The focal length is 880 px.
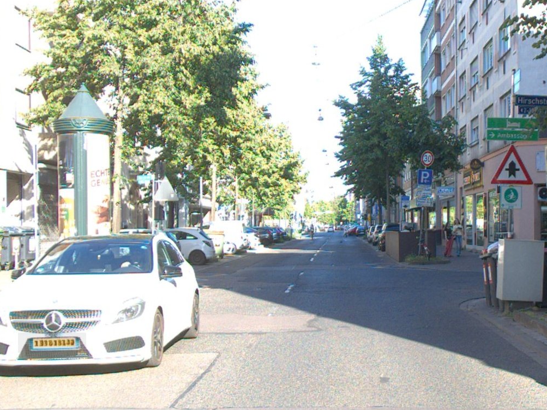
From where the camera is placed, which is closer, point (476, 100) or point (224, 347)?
point (224, 347)

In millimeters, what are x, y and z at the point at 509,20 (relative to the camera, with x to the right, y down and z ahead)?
(3669, -2736, 13500)

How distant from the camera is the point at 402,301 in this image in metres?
17.9

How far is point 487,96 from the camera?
40.4 m

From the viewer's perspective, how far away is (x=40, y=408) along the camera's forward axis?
25.3ft

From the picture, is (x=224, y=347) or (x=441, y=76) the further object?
(x=441, y=76)

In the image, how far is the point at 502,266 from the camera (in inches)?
601

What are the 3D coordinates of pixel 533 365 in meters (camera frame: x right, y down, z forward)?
(2.96, 1.75, 9.78)

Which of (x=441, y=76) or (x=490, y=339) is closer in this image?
(x=490, y=339)

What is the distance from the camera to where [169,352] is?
33.6 ft

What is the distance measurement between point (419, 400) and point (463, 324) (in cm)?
619

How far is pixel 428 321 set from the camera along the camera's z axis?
14.2 meters

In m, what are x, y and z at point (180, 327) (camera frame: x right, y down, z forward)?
(-1.16, 1.46, 11.14)

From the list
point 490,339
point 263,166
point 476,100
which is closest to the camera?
point 490,339

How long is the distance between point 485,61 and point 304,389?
3565cm

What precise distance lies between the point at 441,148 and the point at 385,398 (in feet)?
95.1

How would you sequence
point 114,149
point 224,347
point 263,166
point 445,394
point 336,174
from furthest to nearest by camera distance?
point 336,174 → point 263,166 → point 114,149 → point 224,347 → point 445,394

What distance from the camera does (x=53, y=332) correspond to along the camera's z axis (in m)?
9.49

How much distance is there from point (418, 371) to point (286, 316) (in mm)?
5943

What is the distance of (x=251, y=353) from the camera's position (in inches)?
422

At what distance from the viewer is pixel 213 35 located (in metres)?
28.5

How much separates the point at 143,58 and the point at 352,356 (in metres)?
20.8

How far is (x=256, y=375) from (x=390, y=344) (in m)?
2.99
